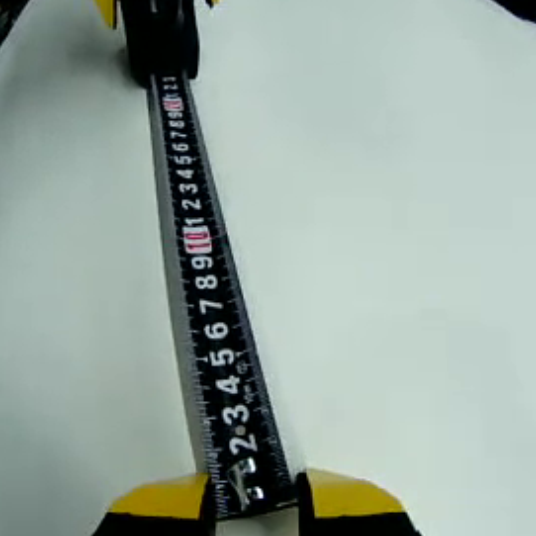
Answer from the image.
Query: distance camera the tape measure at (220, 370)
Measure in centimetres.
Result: 13.7
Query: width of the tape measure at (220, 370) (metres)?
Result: 0.026
